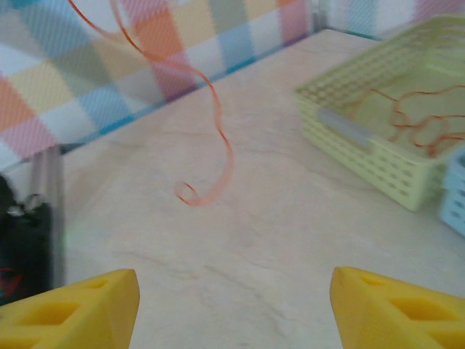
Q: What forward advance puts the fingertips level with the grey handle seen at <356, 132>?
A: 22.0 centimetres forward.
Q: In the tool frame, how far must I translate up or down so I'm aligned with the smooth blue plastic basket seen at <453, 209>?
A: Go 7.3 centimetres down.
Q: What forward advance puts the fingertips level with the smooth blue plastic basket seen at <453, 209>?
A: 15.8 centimetres forward.
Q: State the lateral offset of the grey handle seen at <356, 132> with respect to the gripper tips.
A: 13.1 centimetres to the right.
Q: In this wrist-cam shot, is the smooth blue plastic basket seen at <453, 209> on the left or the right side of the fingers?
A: Right, I think.
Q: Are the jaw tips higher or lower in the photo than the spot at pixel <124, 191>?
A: The jaw tips are lower in the photo.
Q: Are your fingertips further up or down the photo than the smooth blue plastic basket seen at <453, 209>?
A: The fingertips are further down in the photo.
